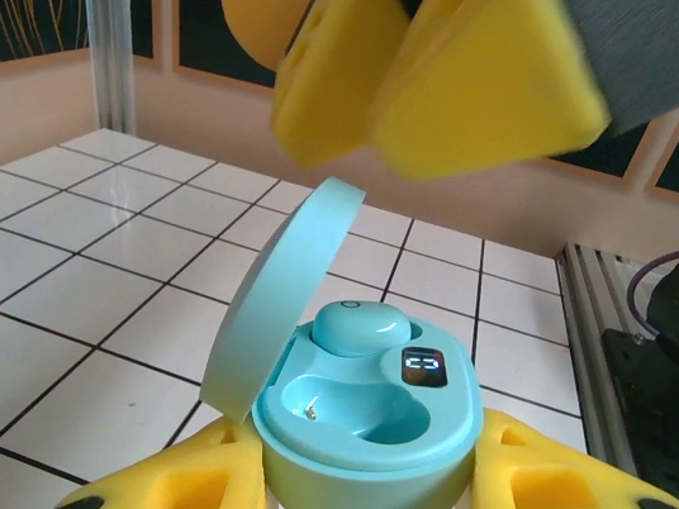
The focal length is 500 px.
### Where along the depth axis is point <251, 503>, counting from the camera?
The camera is 65 millimeters from point <251, 503>.

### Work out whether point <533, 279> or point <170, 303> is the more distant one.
Looks like point <533, 279>.

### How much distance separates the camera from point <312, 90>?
Approximately 136 millimeters.

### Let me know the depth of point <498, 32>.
78 millimeters or so.

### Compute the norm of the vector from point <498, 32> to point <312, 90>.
It's about 68 millimeters.

